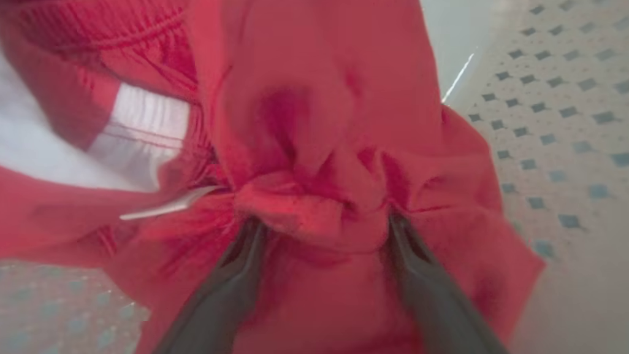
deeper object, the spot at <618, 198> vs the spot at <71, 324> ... the spot at <71, 324>
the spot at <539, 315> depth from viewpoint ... 9.2cm
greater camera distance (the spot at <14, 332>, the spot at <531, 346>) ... the spot at <14, 332>
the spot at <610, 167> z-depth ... 9.1cm
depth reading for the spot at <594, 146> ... 9.9cm
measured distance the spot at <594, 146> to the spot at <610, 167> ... 1.1cm
